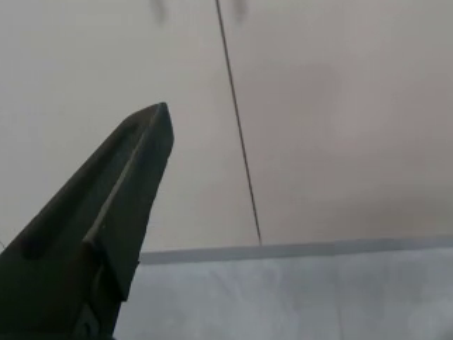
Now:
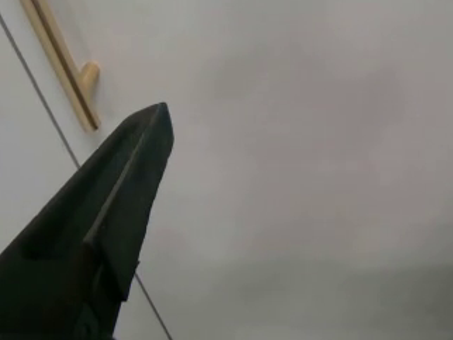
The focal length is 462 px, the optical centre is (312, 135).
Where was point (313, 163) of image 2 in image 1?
[384, 20]
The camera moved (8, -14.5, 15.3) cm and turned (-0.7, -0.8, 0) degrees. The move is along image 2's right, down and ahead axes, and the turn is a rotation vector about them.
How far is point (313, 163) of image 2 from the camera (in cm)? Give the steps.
In image 1: (384, 20)
Lens distortion: small
Corrected for the turn = (384, 20) rotated by (0.7, 0.8, 0) degrees = (391, 14)
Parallax in y = 14 − 163 = -149 px
Pixels from centre = 14 − 135 = -121 px
Depth = (focal length × move down − pixels from centre × move ahead) / parallax = (462 × (-14.5) − (-121) × 15.3) / (-149) = (-6699 − (-1851.3)) / (-149) = -4847.7 / (-149) = 32.5 cm
